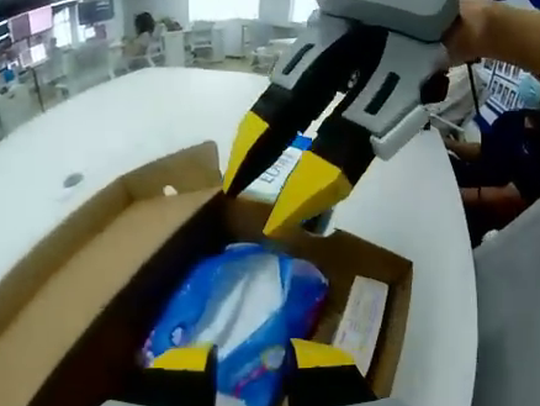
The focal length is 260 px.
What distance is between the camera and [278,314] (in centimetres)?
15.1

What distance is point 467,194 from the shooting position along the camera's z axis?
2.199 ft

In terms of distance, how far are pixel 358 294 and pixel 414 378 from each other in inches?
4.60

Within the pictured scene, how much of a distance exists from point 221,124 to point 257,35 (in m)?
4.659

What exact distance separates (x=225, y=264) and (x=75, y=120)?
64.5 cm

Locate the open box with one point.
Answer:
(81, 341)

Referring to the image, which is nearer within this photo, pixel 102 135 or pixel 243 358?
pixel 243 358

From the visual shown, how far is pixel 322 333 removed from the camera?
186 mm

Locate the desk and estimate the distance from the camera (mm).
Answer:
(35,193), 302 mm

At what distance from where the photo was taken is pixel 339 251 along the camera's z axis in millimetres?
177

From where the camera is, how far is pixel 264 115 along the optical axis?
13.5 centimetres

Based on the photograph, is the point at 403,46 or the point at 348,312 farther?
the point at 348,312

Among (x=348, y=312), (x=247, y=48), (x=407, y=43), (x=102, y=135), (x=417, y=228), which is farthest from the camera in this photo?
(x=247, y=48)

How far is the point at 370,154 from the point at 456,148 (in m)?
1.225

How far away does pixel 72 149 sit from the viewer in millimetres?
404

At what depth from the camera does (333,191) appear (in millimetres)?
113

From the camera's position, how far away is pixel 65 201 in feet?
0.963

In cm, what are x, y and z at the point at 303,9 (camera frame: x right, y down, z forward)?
(66.8, -349.8, 371.4)

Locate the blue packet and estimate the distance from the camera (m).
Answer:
(237,311), 0.162 m

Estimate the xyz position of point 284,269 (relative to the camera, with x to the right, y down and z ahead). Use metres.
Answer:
(0.010, 0.047, 0.179)
